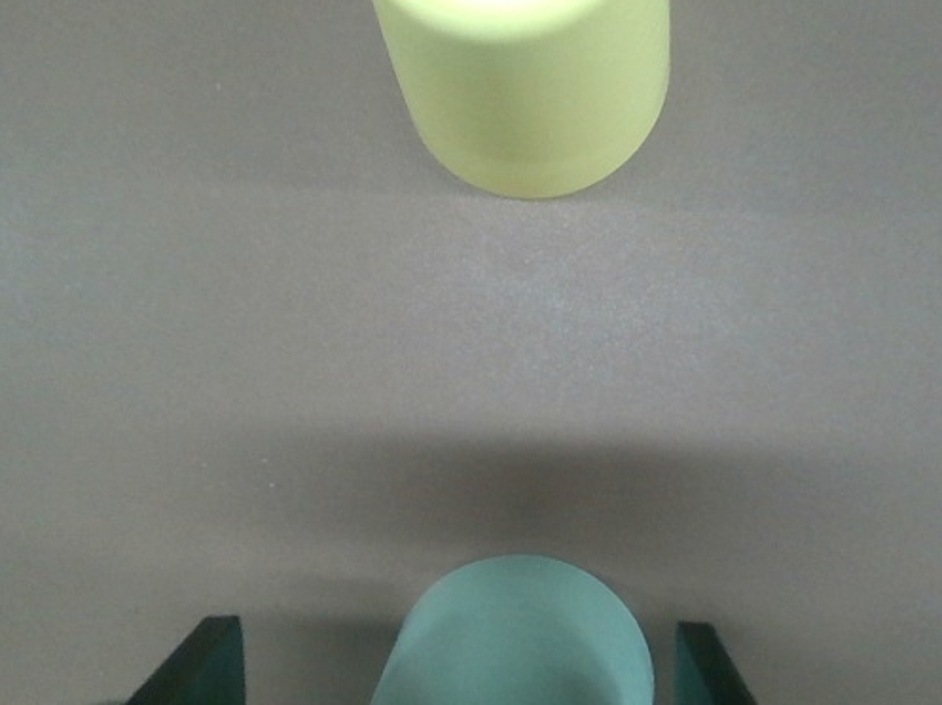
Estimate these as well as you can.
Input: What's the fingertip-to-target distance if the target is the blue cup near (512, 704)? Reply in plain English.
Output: Measured from the fingertips, the blue cup near (512, 704) is 0.031 m away.
